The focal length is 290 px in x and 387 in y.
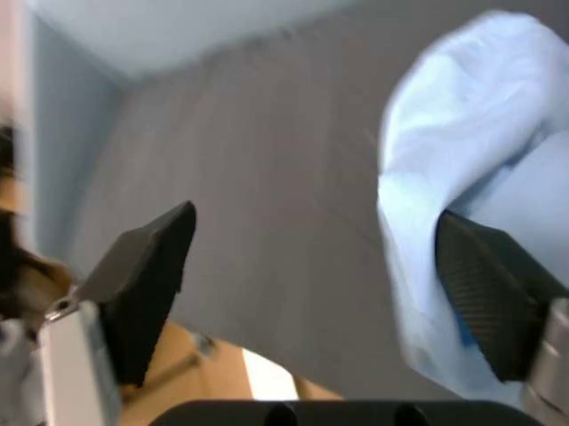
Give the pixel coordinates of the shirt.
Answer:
(471, 195)

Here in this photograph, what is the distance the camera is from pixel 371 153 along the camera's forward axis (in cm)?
46.0
